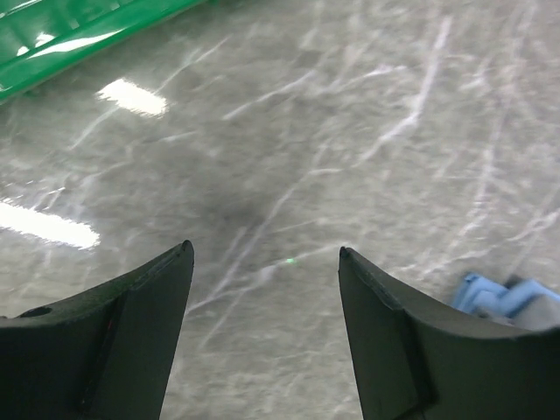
Estimate depth: the surface at (407,174). Give it in cm. Number only. 32.5
distance camera the surface at (87,192)
Give it in cm. Number only. 22.9
Tell me how far into the scene the surface at (93,73) sits, measured from the camera. Give it in cm. Number only. 21.5
